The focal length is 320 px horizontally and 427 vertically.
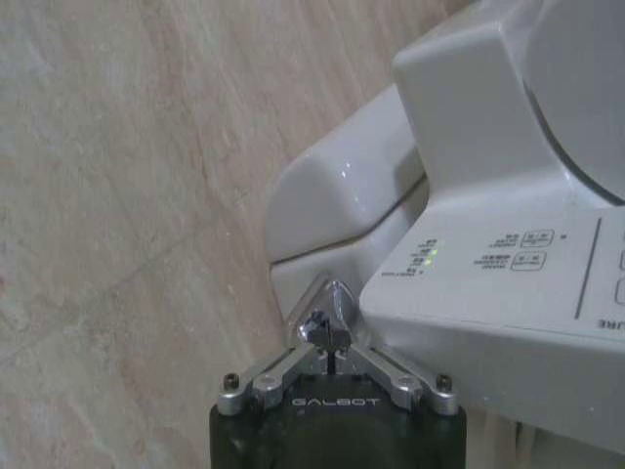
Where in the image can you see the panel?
(517,275)

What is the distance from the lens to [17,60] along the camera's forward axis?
0.951 feet

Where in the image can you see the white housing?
(332, 195)

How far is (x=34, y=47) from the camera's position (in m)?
0.30
